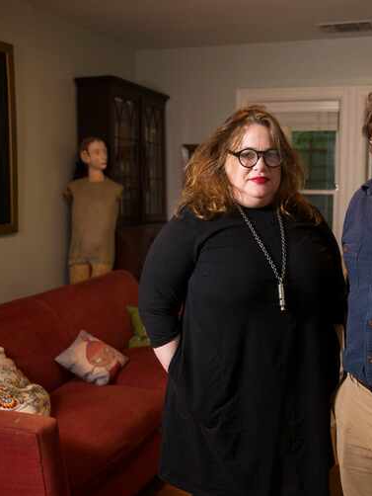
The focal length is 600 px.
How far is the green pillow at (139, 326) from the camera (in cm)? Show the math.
Edge pixels: (134, 305), (136, 347)
True span ~ 24.0 cm
Apparent span = sqrt((136 - 134)**2 + (347 - 305)**2) = 42 px
Distance from the camera = focal length * true span / apparent span = 600 * 24.0 / 42 = 342.9 cm
